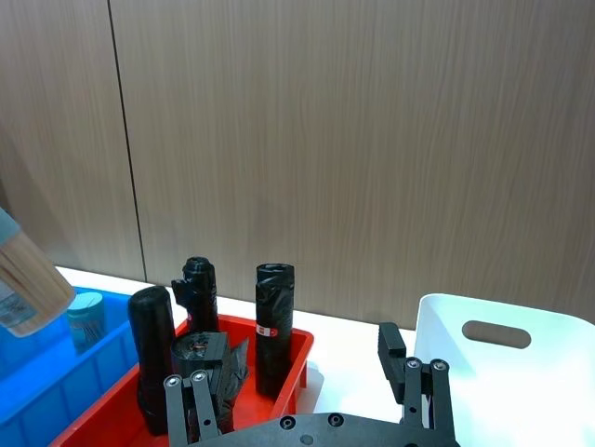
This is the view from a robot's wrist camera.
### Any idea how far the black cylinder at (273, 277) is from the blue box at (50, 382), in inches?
10.1 in

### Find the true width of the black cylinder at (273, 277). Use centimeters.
4.0 cm

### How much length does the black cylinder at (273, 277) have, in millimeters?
163 mm

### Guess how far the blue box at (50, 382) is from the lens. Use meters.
0.379 m

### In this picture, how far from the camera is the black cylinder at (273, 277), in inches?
16.5 in

